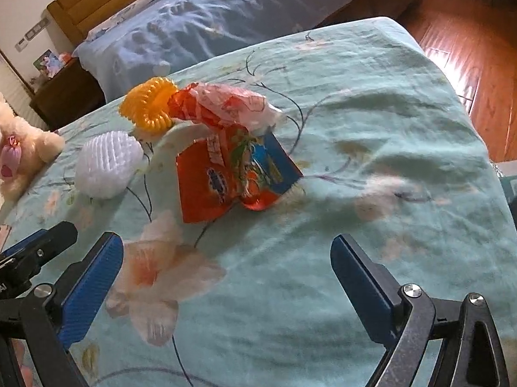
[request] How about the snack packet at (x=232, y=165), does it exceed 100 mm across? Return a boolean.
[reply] False
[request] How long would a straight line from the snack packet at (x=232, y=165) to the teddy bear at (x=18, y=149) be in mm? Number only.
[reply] 461
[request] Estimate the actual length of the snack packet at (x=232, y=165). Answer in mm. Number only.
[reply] 81
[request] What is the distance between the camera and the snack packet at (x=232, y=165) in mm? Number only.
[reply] 179
